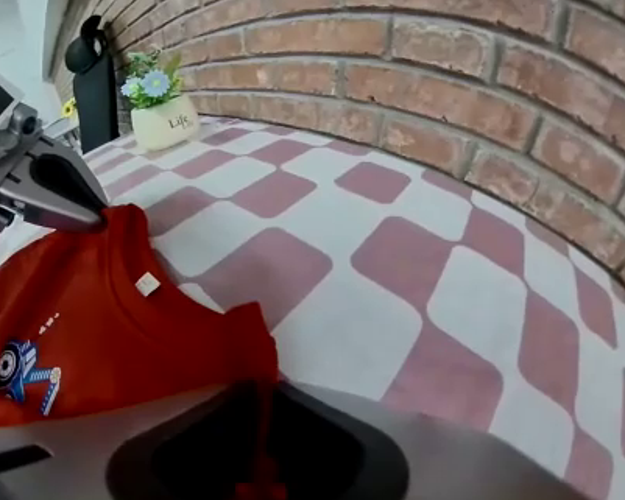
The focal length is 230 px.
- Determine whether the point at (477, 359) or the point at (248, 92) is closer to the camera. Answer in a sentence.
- Out of the point at (477, 359) and the point at (248, 92), closest to the camera is the point at (477, 359).
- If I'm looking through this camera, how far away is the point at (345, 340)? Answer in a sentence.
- The distance from the camera to the point at (345, 340) is 13.5 cm.
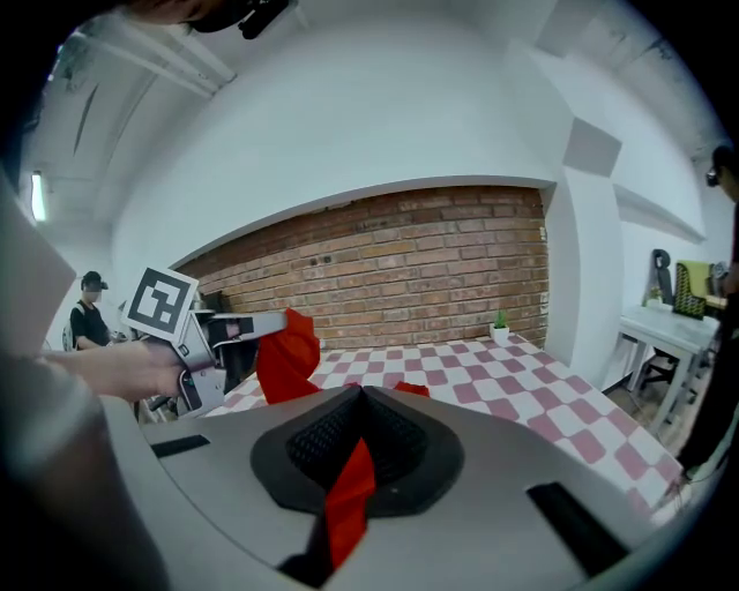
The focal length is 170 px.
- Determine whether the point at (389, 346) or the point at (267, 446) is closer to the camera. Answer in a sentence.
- Out of the point at (389, 346) and the point at (267, 446), closest to the camera is the point at (267, 446).
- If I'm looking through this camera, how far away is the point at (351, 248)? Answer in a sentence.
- The distance from the camera to the point at (351, 248) is 75.1 cm.
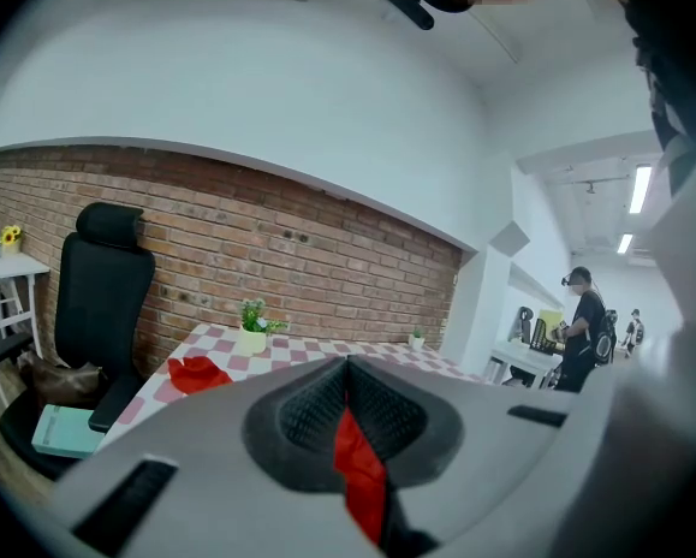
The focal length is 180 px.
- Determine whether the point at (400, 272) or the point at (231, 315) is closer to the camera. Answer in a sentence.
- Out of the point at (400, 272) and the point at (231, 315), closest to the camera is the point at (231, 315).
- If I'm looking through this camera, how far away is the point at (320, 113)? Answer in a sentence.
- The distance from the camera to the point at (320, 113) is 58.1 cm.
